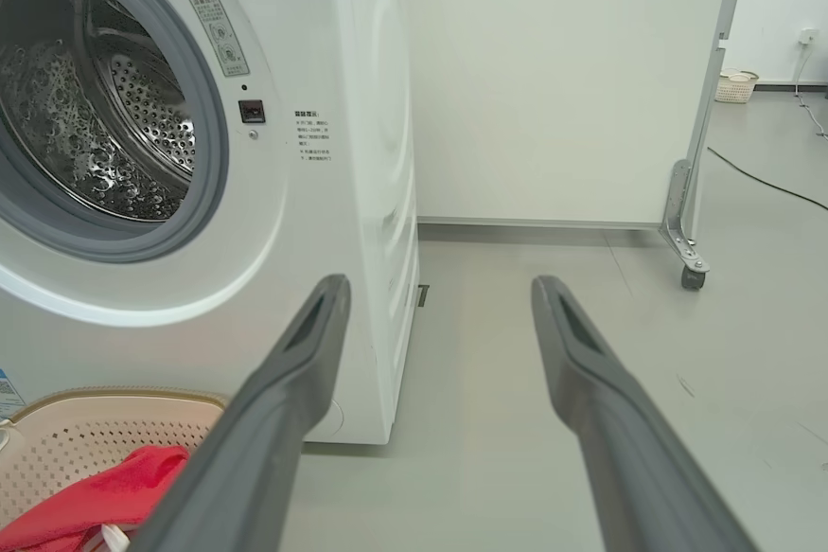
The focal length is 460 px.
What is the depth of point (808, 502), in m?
0.55
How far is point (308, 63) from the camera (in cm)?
37.9
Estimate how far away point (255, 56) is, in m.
0.40
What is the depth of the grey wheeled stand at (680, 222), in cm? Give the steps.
Physical size ≈ 26.3 cm
Opposite edges: (672, 171), (691, 289)
Size in pixels = √((691 - 672)² + (289 - 171)²) = 120 px
Depth = focal length × physical size / size in pixels = 460 × 26.3 / 120 = 100.8 cm
